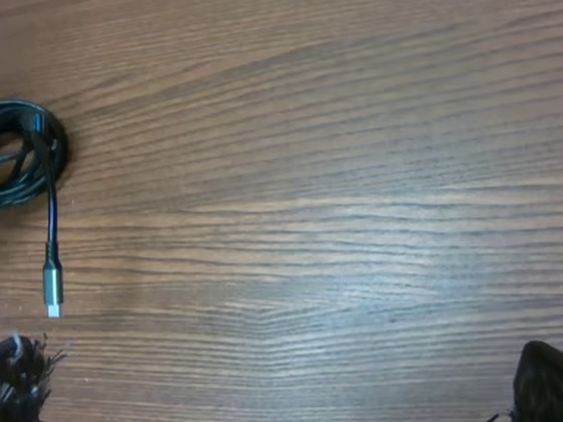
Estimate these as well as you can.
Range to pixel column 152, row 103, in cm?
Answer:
Somewhere near 37.9cm.
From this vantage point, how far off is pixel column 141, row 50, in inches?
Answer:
15.5in from the camera.
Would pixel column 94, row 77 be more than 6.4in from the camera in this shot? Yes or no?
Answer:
Yes.
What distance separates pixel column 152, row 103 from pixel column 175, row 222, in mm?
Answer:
roughly 103mm
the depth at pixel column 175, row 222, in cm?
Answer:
That's 34.8cm.
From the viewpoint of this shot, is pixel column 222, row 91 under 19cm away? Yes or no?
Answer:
No.
